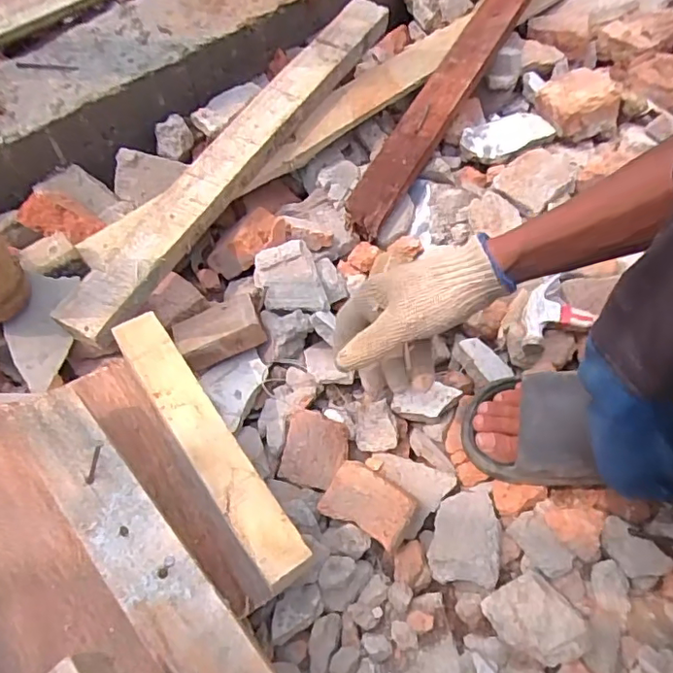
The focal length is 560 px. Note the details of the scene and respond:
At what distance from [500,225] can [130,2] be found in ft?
1.89

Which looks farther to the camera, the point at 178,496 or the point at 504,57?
the point at 504,57

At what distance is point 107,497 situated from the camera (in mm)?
430

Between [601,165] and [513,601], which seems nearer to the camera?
[513,601]

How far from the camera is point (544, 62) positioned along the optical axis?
0.85 meters

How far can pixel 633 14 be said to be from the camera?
897 millimetres

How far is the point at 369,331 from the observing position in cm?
43.4

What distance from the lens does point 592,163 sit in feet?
2.52

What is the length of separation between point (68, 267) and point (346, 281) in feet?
1.04

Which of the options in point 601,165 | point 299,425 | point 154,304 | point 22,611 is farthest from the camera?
point 601,165

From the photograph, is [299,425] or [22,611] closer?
[22,611]

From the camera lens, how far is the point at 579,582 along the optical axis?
1.689 feet

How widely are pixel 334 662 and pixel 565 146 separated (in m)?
0.72

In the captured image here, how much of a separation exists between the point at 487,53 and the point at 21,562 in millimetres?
822

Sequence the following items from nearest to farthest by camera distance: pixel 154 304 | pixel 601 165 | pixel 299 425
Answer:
pixel 299 425, pixel 154 304, pixel 601 165

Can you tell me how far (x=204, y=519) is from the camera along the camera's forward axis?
49.7 centimetres

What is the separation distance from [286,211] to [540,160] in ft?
1.15

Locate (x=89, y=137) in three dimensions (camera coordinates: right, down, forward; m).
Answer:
(-0.310, -0.250, 0.711)

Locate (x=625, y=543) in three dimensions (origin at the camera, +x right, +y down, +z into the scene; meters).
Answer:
(0.280, 0.200, 0.530)

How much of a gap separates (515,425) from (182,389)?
1.042 feet

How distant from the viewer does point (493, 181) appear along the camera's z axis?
74.7 cm

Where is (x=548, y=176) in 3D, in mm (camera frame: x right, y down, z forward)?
(282, -213, 742)

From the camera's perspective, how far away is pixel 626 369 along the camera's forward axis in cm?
29.5
